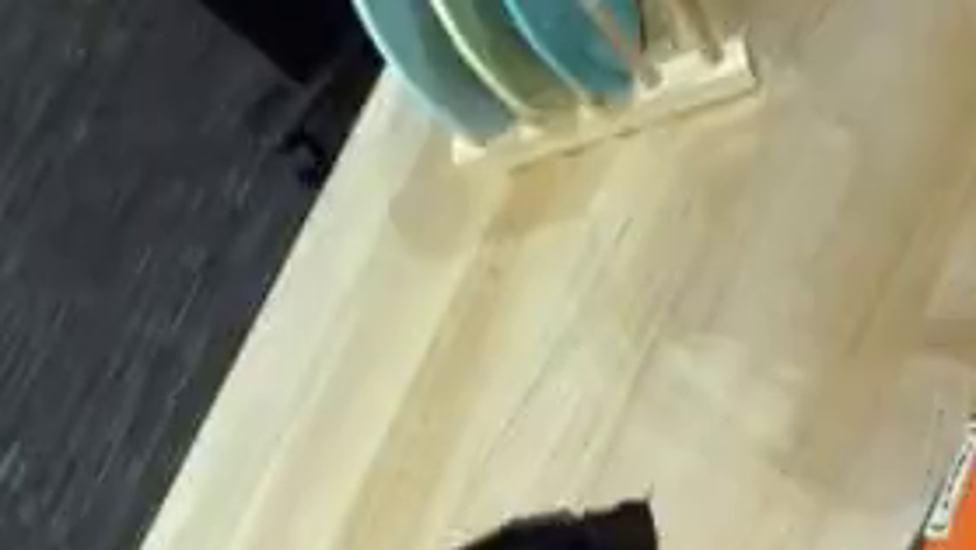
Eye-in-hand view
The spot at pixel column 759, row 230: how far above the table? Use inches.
0.0 inches

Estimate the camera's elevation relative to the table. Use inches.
16.5 inches

